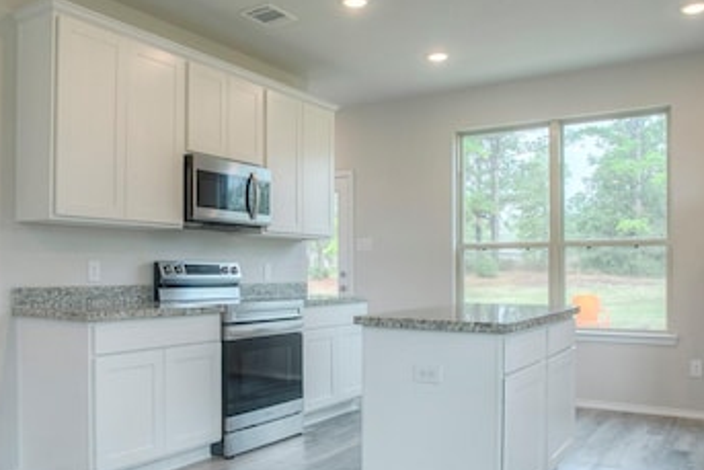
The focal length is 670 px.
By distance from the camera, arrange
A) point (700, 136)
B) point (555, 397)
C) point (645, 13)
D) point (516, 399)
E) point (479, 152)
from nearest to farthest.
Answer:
1. point (516, 399)
2. point (555, 397)
3. point (645, 13)
4. point (700, 136)
5. point (479, 152)

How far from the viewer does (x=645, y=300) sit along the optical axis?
5124 millimetres

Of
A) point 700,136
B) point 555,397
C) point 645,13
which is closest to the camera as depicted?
point 555,397

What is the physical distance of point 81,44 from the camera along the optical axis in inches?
129

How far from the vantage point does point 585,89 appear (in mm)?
5336

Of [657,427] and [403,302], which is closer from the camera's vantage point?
[657,427]

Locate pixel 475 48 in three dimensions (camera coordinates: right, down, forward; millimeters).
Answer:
(856, -1302, 4773)

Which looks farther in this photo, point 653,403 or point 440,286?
point 440,286

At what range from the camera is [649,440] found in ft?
13.7

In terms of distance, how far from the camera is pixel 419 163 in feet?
19.9

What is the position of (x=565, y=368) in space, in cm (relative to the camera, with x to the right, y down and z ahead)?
(108, 68, 341)

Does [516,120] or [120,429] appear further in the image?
[516,120]

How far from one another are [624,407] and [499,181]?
206 centimetres

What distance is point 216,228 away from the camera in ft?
13.5

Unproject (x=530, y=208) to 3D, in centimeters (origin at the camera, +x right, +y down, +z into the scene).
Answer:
(148, -21, 563)

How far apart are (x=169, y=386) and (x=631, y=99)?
156 inches

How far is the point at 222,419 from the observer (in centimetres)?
366

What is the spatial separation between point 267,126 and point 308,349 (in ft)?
5.05

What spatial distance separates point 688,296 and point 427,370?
121 inches

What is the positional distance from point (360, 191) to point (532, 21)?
2.50 metres

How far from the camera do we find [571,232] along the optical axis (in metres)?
5.44

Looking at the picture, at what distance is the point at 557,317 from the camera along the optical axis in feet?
10.5

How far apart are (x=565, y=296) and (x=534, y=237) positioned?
1.78ft
